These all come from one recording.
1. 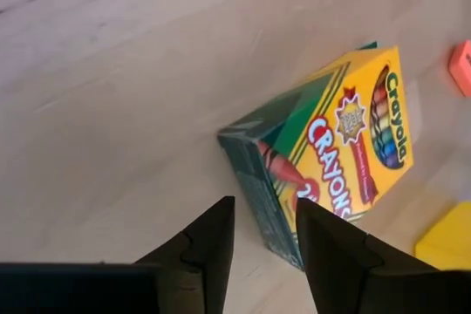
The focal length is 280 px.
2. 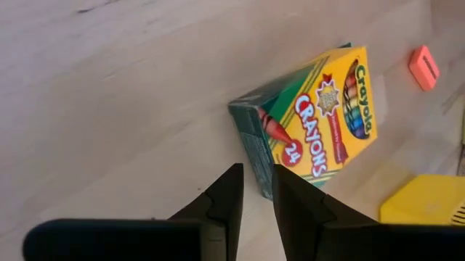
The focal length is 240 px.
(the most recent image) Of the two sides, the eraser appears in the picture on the right.
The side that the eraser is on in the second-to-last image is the right.
